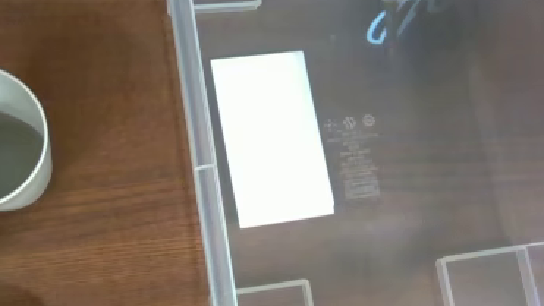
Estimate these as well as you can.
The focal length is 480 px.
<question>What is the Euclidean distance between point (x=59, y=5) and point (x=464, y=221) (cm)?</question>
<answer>Approx. 34.3 cm</answer>
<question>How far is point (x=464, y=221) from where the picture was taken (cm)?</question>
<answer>Approx. 38.4 cm</answer>
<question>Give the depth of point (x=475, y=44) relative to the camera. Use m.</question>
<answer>Approx. 0.424 m</answer>
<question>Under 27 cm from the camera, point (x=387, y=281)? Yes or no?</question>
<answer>No</answer>
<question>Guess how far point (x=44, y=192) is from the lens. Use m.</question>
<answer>Approx. 0.302 m</answer>
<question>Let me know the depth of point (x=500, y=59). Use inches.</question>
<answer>Approx. 16.4 in</answer>
